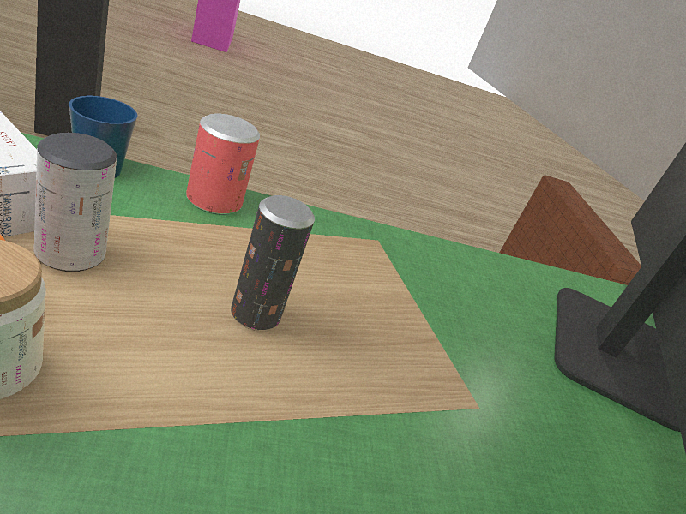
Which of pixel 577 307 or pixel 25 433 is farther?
pixel 577 307

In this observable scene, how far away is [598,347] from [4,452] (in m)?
0.664

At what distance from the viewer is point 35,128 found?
206.1cm

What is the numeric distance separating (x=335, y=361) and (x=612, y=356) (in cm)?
39.2

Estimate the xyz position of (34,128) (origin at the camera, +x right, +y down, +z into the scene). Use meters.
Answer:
(-1.128, -0.469, 2.061)

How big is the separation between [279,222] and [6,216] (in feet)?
0.920

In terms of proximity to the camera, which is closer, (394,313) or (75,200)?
(75,200)

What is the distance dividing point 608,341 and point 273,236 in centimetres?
47.7

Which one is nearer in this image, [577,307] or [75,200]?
[75,200]

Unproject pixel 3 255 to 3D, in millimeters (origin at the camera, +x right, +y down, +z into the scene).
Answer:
(-243, -1, 403)

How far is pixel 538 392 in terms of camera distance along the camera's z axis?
636mm

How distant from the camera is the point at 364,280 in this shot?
71.0 cm

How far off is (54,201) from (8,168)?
76mm

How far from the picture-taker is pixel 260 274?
0.530 m

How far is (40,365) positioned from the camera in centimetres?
44.6

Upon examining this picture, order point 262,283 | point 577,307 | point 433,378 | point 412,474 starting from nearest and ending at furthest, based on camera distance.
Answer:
1. point 412,474
2. point 262,283
3. point 433,378
4. point 577,307

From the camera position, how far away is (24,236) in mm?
577

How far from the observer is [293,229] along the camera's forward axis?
50.3 cm

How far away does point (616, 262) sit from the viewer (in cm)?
143.2

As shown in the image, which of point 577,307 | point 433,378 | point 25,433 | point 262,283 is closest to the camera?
point 25,433

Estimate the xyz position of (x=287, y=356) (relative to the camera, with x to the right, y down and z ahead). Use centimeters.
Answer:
(-5.5, 9.9, 55.6)

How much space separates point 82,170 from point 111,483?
26.3cm

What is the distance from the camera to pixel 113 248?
1.985ft
